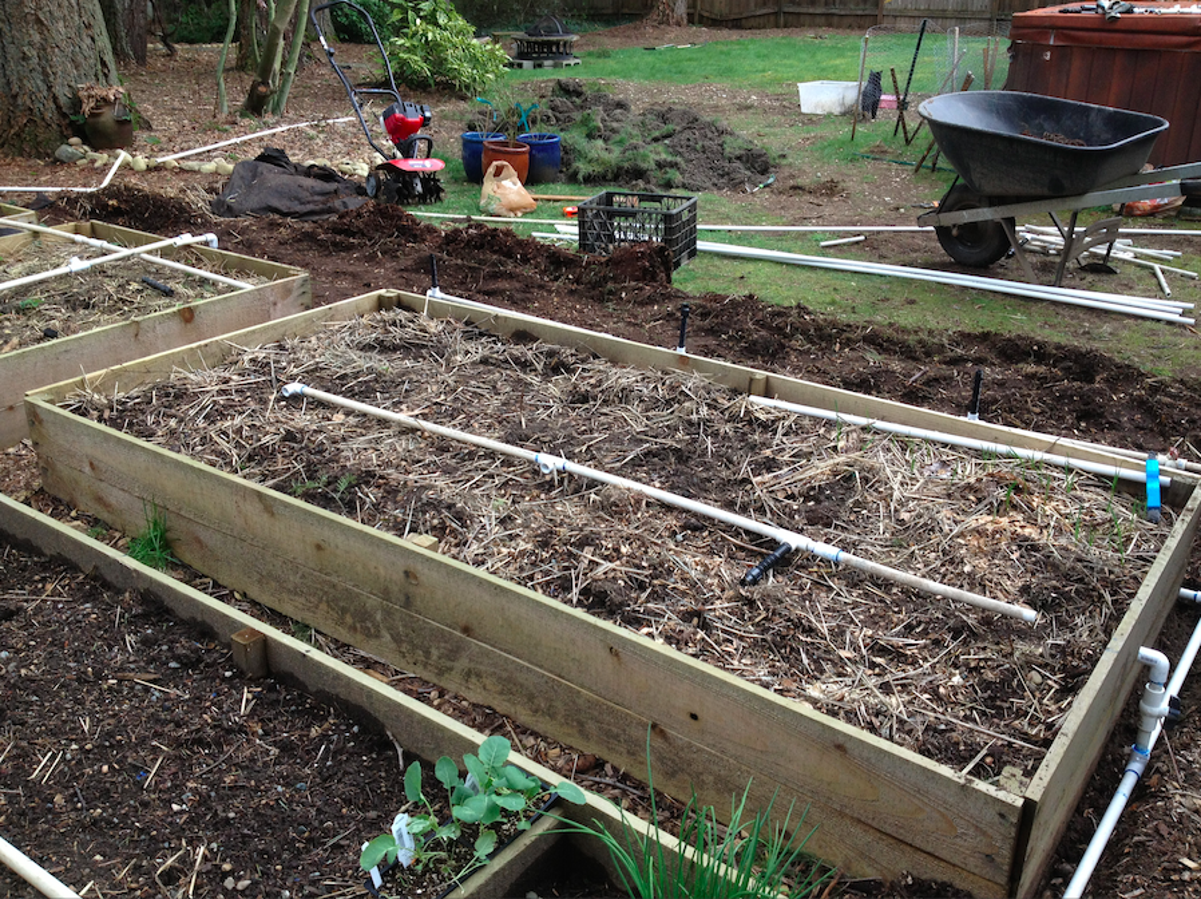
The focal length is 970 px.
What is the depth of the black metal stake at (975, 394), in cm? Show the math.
Edges: (977, 369), (973, 421)
True span ~ 19.8 cm
Span in pixels = sqrt((977 - 973)**2 + (421 - 369)**2) = 52 px
Depth = focal length * true span / span in pixels = 970 * 19.8 / 52 = 369.3 cm
